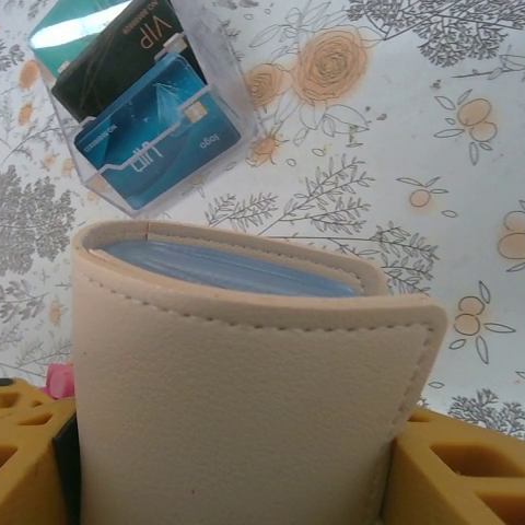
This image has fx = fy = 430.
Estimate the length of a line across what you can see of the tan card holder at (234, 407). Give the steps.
Actual size ≈ 5.4 cm
Edges: (76, 372), (428, 372)
Size in pixels = 428 - 76 = 352 px
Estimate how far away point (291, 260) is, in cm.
10.4
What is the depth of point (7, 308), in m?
0.376
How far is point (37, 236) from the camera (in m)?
0.362
